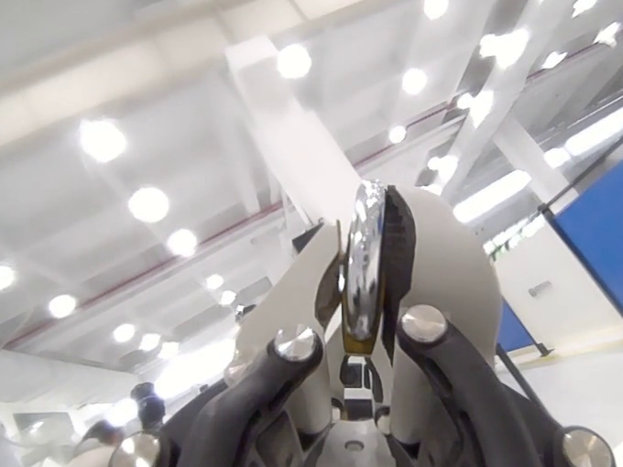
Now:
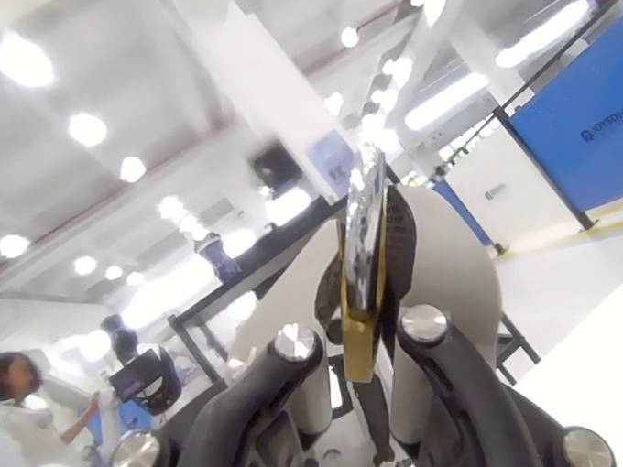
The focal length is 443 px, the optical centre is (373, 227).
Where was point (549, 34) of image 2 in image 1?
[593, 139]
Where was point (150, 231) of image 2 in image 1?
[191, 303]
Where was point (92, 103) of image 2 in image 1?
[157, 179]
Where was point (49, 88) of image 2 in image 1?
[121, 163]
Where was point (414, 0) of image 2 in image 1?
[461, 104]
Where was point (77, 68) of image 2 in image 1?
[148, 147]
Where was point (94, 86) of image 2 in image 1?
[161, 165]
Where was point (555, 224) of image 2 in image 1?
[604, 327]
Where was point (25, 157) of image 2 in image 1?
[88, 225]
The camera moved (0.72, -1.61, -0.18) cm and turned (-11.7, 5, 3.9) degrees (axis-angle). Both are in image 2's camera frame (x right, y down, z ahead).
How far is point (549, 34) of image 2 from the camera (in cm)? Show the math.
In image 1: (593, 139)
Lens distortion: small
Without the rotation = (593, 139) rotated by (11.7, -5, -3.9) degrees = (550, 31)
Parallax in y = 31 - 34 = -3 px, too small to triangulate
Depth ~ 534.0 cm
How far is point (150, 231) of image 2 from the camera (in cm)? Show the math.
In image 1: (191, 303)
Lens distortion: small
Without the rotation = (191, 303) rotated by (11.7, -5, -3.9) degrees = (150, 227)
Parallax in y = 227 - 231 = -4 px, too small to triangulate
Depth ~ 555.4 cm
